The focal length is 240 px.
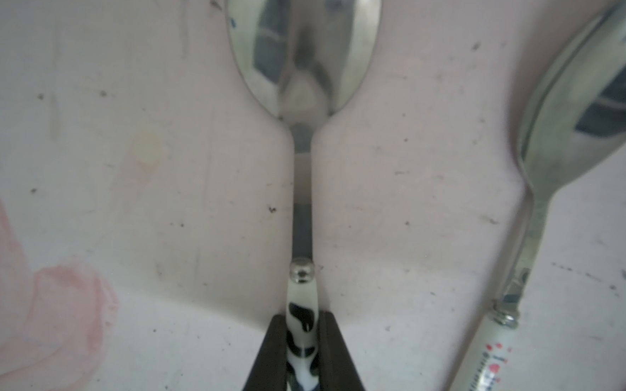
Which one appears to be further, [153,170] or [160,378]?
[160,378]

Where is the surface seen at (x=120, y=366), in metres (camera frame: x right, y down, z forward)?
(-0.082, 0.068, 0.098)

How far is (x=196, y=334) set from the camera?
95 millimetres

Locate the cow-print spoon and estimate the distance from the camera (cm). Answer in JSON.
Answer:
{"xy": [303, 191], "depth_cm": 7.7}

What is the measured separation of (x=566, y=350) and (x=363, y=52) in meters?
0.141

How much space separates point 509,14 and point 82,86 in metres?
0.122

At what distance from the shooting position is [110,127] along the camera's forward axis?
70 millimetres

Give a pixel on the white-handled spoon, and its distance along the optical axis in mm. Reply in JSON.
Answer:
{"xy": [569, 132], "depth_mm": 74}

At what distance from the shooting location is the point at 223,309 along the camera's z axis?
9.2cm

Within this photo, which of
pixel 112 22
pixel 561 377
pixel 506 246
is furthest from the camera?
pixel 561 377

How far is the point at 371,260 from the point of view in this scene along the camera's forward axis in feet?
0.290

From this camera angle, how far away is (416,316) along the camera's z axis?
9.7 cm

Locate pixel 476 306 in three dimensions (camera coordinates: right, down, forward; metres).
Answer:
(0.064, 0.041, 0.097)

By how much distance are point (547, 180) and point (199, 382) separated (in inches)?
5.90

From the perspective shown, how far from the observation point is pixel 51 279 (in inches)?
3.31

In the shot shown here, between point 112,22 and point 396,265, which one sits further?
point 396,265

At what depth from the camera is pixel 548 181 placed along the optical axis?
0.080m

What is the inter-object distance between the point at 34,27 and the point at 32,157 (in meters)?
0.036

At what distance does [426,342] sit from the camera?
0.332 feet
